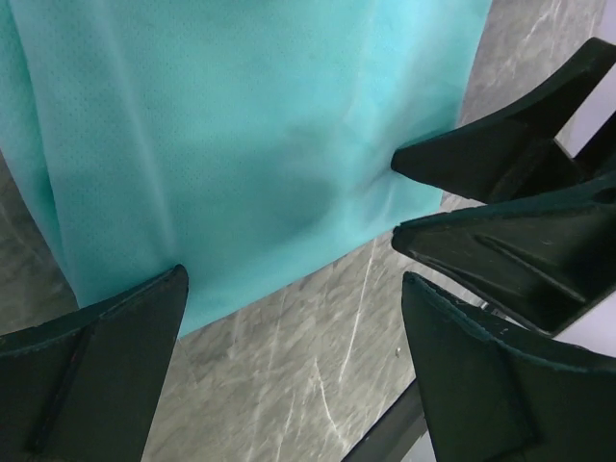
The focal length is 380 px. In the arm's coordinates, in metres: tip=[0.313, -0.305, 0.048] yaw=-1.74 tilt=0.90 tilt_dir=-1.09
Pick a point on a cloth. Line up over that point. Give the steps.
Cloth: pixel (217, 137)
Where the gripper would land: (244, 253)
Gap right in the image: about -0.010 m
Gap up in the image: about 0.053 m
Image right, in the arm's axes = (cos(yaw), sin(yaw)) = (cos(-1.74), sin(-1.74)) = (-0.168, -0.986)
Image up, in the arm's axes = (-sin(yaw), cos(yaw)) = (0.986, -0.168)
Move = gap right * image right + gap up * image up = -0.010 * (-0.168, -0.986) + 0.053 * (0.986, -0.168) = (0.054, 0.001) m
Goal = tip + move = (0.313, -0.305) + (0.054, 0.001) = (0.367, -0.304) m
Distance to move = sqrt(0.054^2 + 0.001^2) = 0.054 m
Lined up before the move (within 0.02 m)? 0.054 >= 0.02, so no
